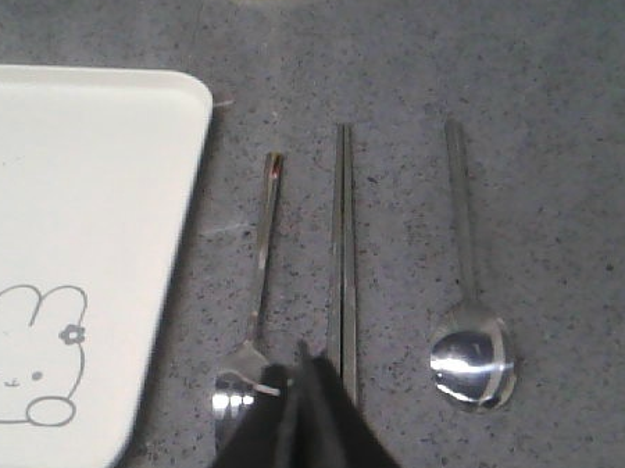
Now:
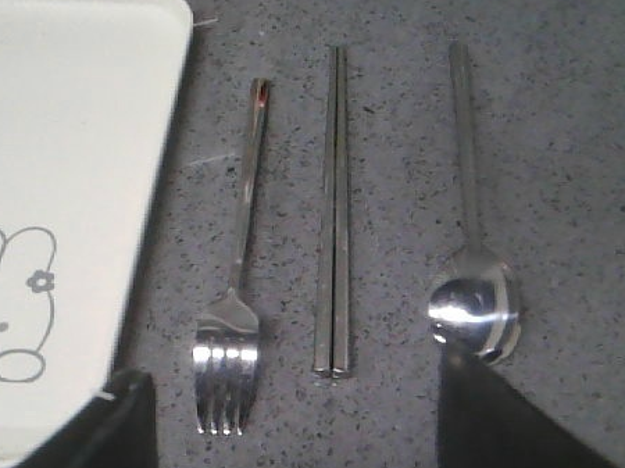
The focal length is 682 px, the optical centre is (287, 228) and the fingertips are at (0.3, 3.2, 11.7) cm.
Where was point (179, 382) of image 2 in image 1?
[200, 426]
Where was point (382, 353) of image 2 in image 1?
[388, 399]
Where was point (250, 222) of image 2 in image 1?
[265, 280]
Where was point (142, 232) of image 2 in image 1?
[166, 290]
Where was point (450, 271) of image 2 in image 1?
[450, 324]
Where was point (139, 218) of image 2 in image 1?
[163, 278]
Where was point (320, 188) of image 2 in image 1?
[328, 249]
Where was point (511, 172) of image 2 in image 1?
[504, 235]
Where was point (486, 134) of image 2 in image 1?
[481, 201]
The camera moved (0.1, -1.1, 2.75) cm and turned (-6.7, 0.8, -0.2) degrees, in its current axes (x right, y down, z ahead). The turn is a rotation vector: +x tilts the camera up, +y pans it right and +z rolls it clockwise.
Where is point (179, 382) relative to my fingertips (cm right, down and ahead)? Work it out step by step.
In image 1: (200, 426)
Lens distortion: small
With the camera's turn undone = (200, 426) rotated by (6.7, -0.8, 0.2) degrees = (192, 342)
Shift in y = 342 − 382 = -40 px
Pixels from centre = 342 − 228 = 114 px
Depth = (focal length × move down − pixels from centre × move ahead) ÷ shift = (682 × (-1.1) − 114 × 2.75) ÷ (-40) = (-750.2 − 313.5) ÷ (-40) = -1063.7 ÷ (-40) = 26.6 cm
Right of the camera = (x − centre x) × depth ÷ focal length = (179 − 287) × 26.6 ÷ 682 = -4.2 cm
Down from the camera = (y − centre y) × depth ÷ focal length = (382 − 228) × 26.6 ÷ 682 = 6.0 cm
Offset = (right, down, depth) − fingertips = (-4.2, 6.0, 26.6) − (0.3, 3.2, 11.7) = (-4.5, 2.8, 14.9) cm
Is that point where the fingertips would close? no
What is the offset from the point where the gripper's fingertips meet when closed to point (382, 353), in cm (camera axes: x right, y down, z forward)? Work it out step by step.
In image 1: (388, 399)
Lens distortion: small
With the camera's turn undone = (388, 399) rotated by (6.7, -0.8, 0.2) degrees = (376, 316)
Shift in y = 316 − 353 = -37 px
Pixels from centre = 316 − 228 = 88 px
Depth = (focal length × move down − pixels from centre × move ahead) ÷ shift = (682 × (-1.1) − 88 × 2.75) ÷ (-37) = (-750.2 − 242) ÷ (-37) = -992.2 ÷ (-37) = 26.8 cm
Right of the camera = (x − centre x) × depth ÷ focal length = (382 − 287) × 26.8 ÷ 682 = 3.7 cm
Down from the camera = (y − centre y) × depth ÷ focal length = (353 − 228) × 26.8 ÷ 682 = 4.9 cm
Offset = (right, down, depth) − fingertips = (3.7, 4.9, 26.8) − (0.3, 3.2, 11.7) = (3.4, 1.7, 15.1) cm
Is that point where the fingertips would close? no
